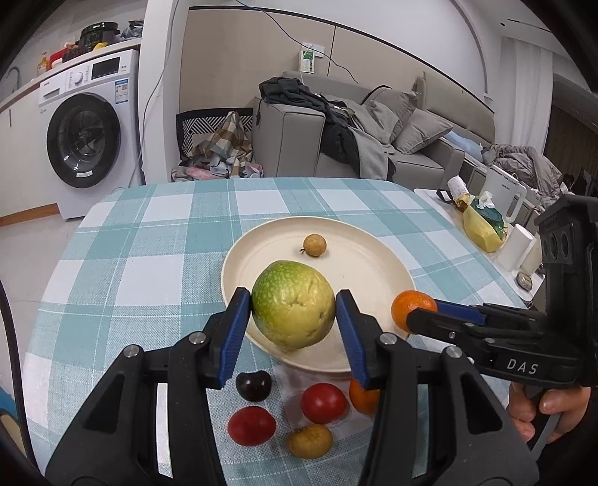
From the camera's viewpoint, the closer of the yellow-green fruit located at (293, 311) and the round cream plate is the yellow-green fruit.
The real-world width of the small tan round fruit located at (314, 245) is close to 0.027 metres.
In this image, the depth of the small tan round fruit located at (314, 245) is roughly 0.257 metres.
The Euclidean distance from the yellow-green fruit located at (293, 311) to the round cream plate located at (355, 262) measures 0.180 metres.
